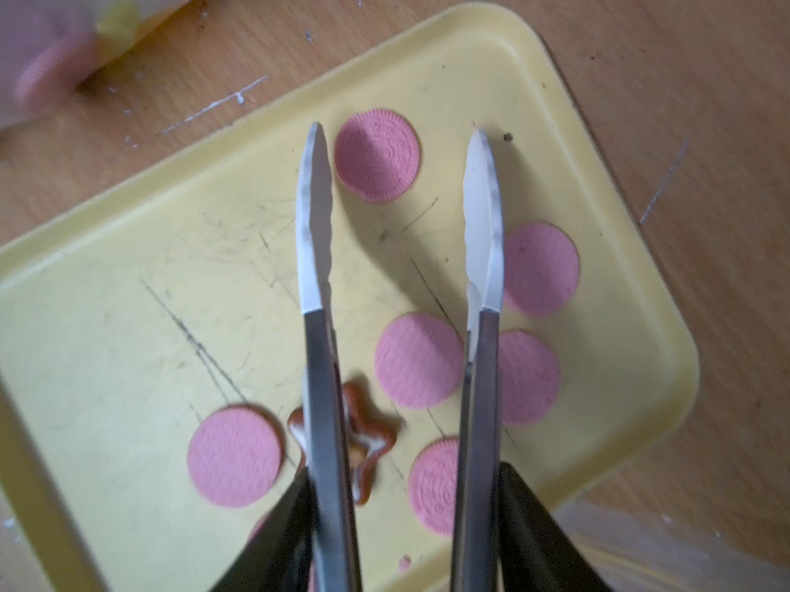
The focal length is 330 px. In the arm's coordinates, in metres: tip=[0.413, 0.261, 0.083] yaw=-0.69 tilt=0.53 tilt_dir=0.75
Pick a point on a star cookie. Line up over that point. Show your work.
Star cookie: at (368, 440)
Where the gripper would land: (388, 413)
Error right in the image ≈ -0.009 m
Error up in the image ≈ -0.008 m
Image right, in the arm's axes = (cos(yaw), sin(yaw)) = (cos(-0.69), sin(-0.69)) = (0.771, -0.637)
Image up, in the arm's axes = (-sin(yaw), cos(yaw)) = (0.637, 0.771)
Move = error right · image right + error up · image up = -0.009 · (0.771, -0.637) + (-0.008) · (0.637, 0.771) = (-0.012, 0.000) m
Goal = tip + move = (0.413, 0.261) + (-0.012, 0.000) = (0.401, 0.261) m
Distance to move = √((-0.012)² + 0.000²) = 0.012 m
Lined up before moving (within 0.02 m)? 0.012 < 0.02, so yes
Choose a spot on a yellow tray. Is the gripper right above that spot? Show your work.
Yellow tray: at (72, 307)
Where the gripper would land: (388, 413)
Error right in the image ≈ -0.150 m
Error up in the image ≈ 0.047 m
Image right, in the arm's axes = (cos(yaw), sin(yaw)) = (cos(-0.69), sin(-0.69)) = (0.771, -0.637)
Image up, in the arm's axes = (-sin(yaw), cos(yaw)) = (0.637, 0.771)
Move = error right · image right + error up · image up = -0.150 · (0.771, -0.637) + 0.047 · (0.637, 0.771) = (-0.086, 0.132) m
Goal = tip + move = (0.413, 0.261) + (-0.086, 0.132) = (0.327, 0.393) m
Distance to move = √((-0.086)² + 0.132²) = 0.158 m
Lined up (within 0.02 m)? 0.158 ≥ 0.02, so no
